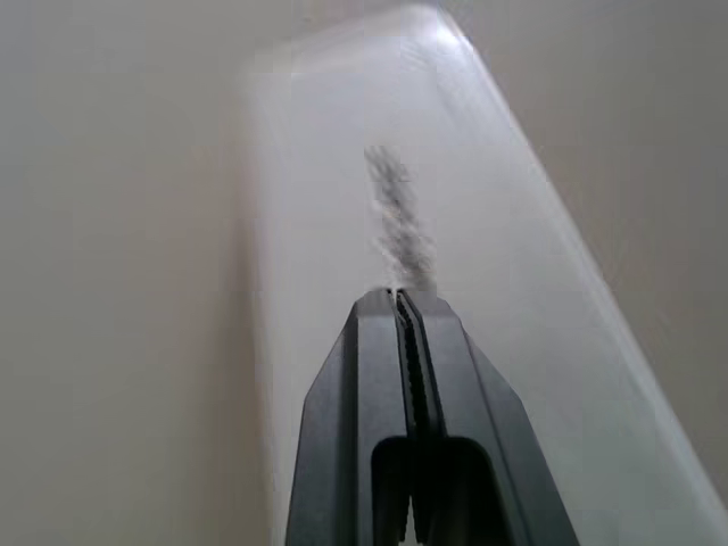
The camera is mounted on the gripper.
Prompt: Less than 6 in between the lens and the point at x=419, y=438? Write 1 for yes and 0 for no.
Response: 1

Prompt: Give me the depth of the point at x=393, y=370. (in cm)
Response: 6.8 cm.

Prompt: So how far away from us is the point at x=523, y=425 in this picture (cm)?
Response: 6.3 cm.

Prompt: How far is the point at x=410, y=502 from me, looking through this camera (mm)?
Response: 68 mm.

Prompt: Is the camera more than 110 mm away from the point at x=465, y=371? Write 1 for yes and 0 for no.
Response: 0

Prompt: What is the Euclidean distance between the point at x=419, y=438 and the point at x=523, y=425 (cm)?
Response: 1.5 cm.

